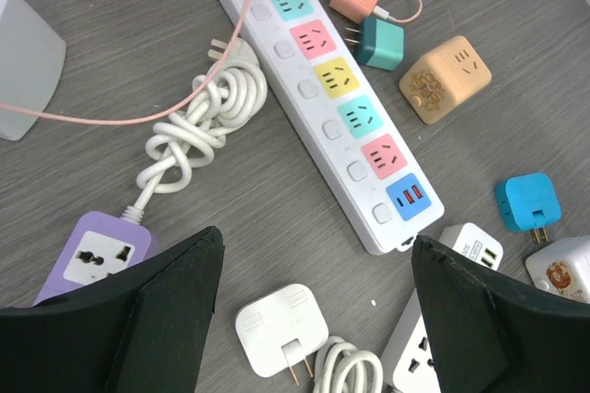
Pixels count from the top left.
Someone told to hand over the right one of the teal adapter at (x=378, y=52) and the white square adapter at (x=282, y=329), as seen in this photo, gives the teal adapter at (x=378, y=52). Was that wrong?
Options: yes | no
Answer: no
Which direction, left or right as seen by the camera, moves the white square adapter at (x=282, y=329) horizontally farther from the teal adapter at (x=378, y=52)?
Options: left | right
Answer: left
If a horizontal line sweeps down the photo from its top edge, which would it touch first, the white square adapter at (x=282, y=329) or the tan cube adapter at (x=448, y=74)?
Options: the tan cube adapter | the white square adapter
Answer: the tan cube adapter
